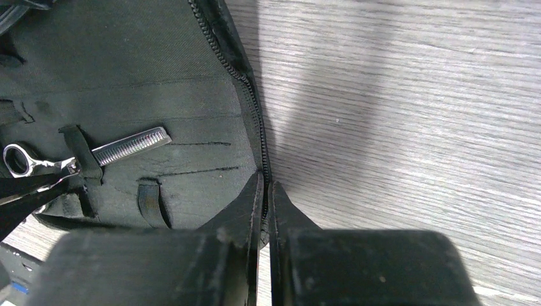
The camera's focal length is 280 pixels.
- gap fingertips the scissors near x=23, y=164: 189 mm
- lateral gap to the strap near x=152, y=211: 76 mm left
